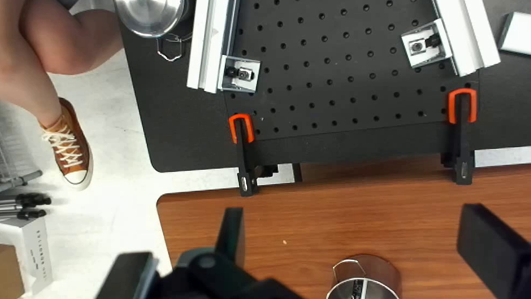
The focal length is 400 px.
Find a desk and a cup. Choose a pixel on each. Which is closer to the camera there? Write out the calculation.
Desk: at (284, 222), depth ≈ 55.4 cm
Cup: at (381, 271), depth ≈ 49.4 cm
Compare the depths: 49.4 < 55.4
Closer: cup
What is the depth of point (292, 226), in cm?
55.3
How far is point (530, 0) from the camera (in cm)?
42.3
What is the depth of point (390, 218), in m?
0.513
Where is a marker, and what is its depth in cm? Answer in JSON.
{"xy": [358, 293], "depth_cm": 47.2}
